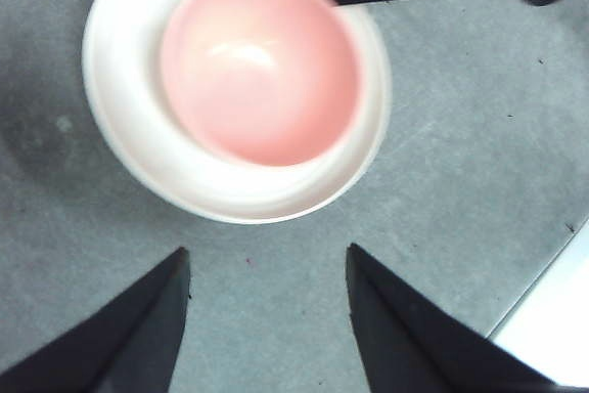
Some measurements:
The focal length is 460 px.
<question>What lateral and vertical jog brings the TCP onto the line toward the white plate at (x=133, y=6)?</question>
<answer>left by 89 millimetres, up by 51 millimetres</answer>
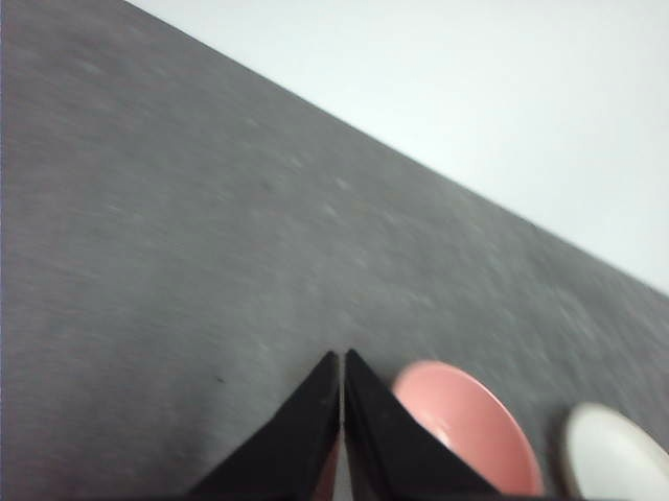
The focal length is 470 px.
<question>What lateral and vertical jog brings the TCP onto the line toward the red bowl at (x=444, y=399)?</question>
<answer>right by 78 millimetres, down by 164 millimetres</answer>
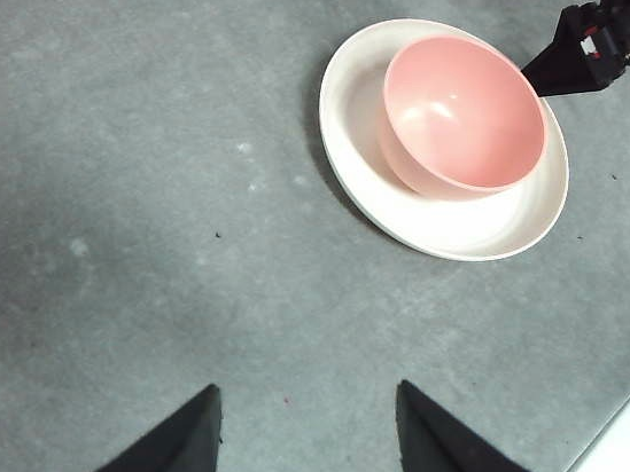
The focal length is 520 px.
<question>What lateral and vertical jog brings the TCP onto the line toward the bowl at (x=464, y=120)?</question>
<answer>right by 119 millimetres, up by 40 millimetres</answer>
